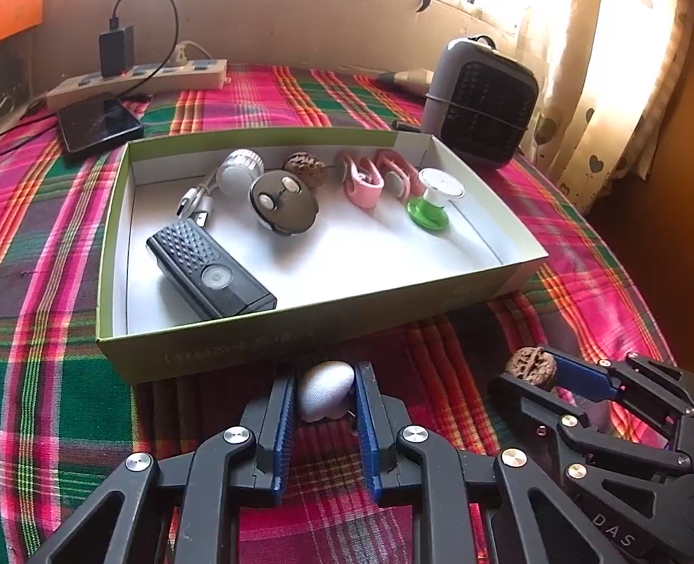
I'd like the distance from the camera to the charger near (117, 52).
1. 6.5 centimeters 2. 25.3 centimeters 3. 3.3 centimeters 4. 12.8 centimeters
2.

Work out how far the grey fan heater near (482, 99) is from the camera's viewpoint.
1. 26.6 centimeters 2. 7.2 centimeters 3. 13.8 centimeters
1.

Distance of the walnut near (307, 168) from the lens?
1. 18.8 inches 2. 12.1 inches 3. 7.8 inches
3.

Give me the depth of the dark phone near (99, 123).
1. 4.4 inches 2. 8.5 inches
2.

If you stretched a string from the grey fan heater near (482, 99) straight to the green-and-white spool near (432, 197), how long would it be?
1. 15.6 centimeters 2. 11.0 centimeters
1.

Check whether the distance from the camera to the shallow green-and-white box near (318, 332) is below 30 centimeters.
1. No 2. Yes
2.

